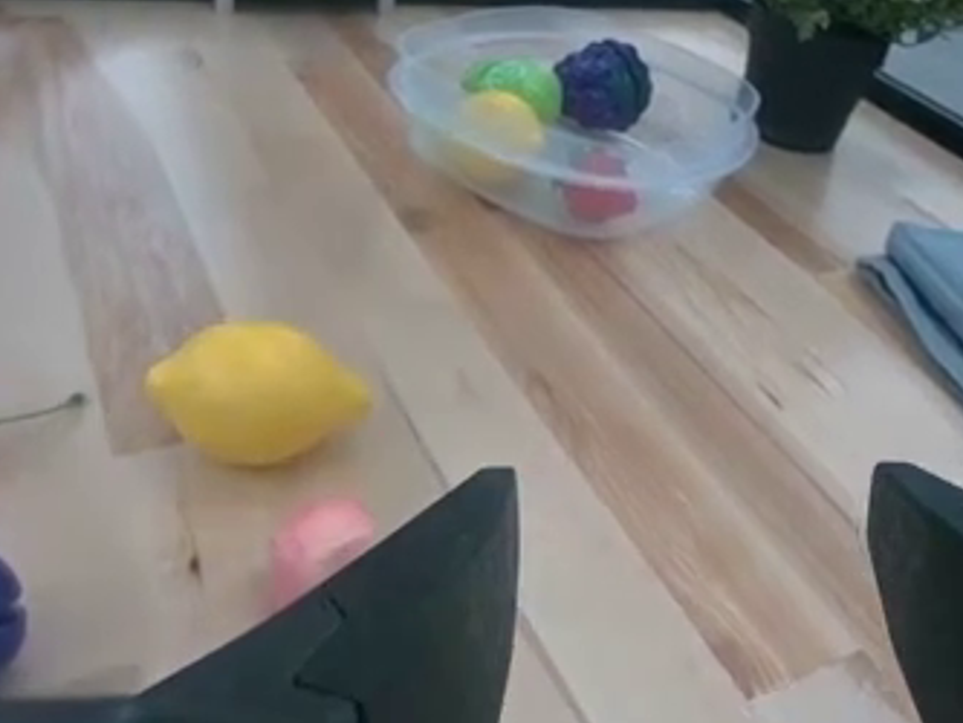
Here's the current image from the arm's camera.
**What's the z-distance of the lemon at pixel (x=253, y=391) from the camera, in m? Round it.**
0.26 m.

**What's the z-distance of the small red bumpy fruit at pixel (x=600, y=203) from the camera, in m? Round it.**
0.42 m.

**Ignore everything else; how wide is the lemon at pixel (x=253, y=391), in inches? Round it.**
Just about 2 in.

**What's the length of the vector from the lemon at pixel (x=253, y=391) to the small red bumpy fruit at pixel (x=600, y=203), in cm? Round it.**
Straight line: 20 cm.

